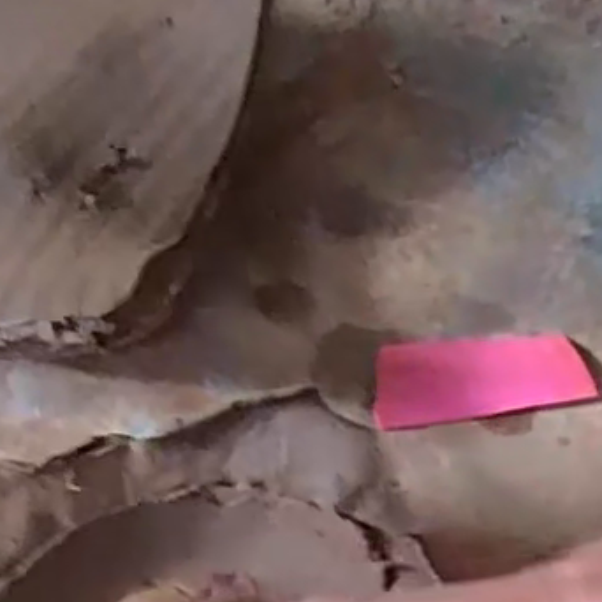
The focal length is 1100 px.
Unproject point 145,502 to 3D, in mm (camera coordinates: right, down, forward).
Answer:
(-62, 81, 432)

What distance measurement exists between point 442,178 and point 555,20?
0.579 feet

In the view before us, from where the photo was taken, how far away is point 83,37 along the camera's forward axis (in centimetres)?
60.0

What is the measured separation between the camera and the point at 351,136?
0.69 metres

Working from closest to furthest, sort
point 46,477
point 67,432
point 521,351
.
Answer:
point 46,477 < point 67,432 < point 521,351

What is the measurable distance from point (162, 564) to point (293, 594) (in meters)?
0.05

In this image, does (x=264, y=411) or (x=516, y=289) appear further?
(x=516, y=289)

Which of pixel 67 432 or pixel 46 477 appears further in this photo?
pixel 67 432

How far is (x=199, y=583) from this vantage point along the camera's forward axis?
1.426 feet

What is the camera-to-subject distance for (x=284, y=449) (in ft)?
1.44

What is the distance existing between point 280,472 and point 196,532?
0.138 feet

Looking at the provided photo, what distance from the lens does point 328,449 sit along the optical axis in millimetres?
439

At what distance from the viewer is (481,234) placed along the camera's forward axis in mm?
636

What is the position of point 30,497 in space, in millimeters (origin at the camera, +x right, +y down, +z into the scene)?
(-106, 77, 418)

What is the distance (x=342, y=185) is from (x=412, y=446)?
7.42 inches

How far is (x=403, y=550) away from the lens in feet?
1.45

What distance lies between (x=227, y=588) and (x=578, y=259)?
299 mm

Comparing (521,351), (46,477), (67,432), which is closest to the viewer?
(46,477)

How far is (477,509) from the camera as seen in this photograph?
0.52 m

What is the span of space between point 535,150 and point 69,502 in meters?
0.39

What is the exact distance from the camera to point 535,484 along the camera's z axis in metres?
0.53

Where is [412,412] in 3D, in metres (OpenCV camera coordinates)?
(0.055, 0.056, 0.547)
